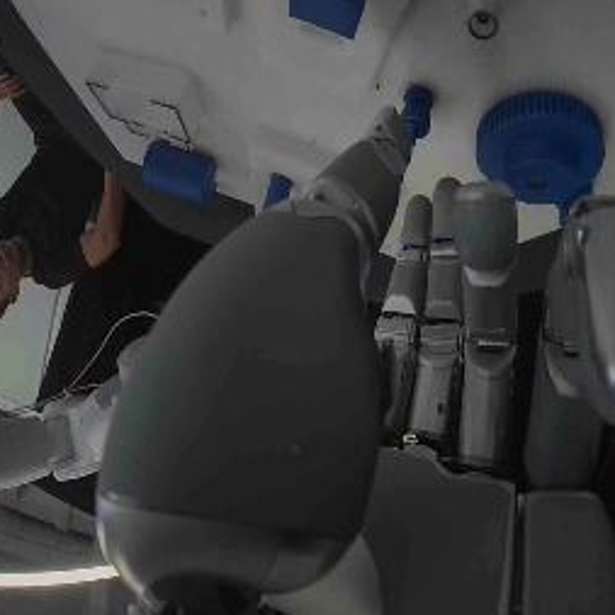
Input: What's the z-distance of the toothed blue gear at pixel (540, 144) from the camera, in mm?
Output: 105 millimetres.
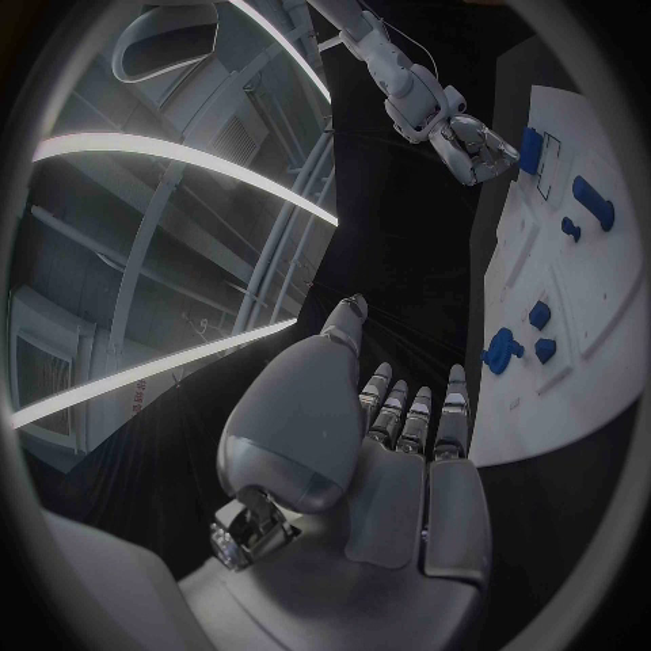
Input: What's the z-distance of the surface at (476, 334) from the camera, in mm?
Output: 283 millimetres.
